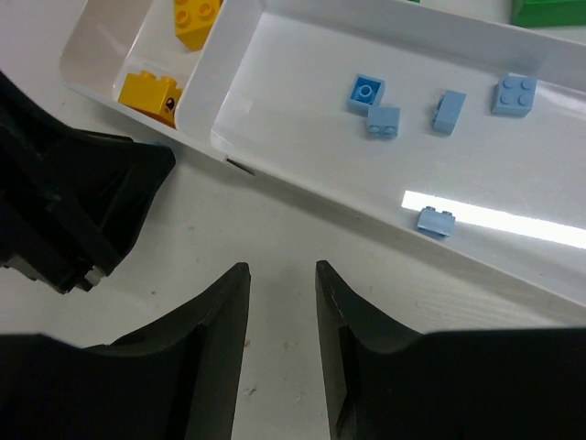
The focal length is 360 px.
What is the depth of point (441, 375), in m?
0.031
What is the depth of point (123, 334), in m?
0.235
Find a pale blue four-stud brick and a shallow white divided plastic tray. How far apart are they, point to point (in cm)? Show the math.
Pale blue four-stud brick: pixel (367, 92), depth ≈ 19.8 cm
Shallow white divided plastic tray: pixel (267, 84), depth ≈ 22.2 cm
Difference across the image ≈ 5.8 cm
Depth difference = 22.2 - 19.8 = 2.4 cm
Distance = sqrt(difference across the image^2 + depth difference^2) = sqrt(5.8^2 + 2.4^2) = 6.3 cm
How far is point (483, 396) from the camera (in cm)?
3.0
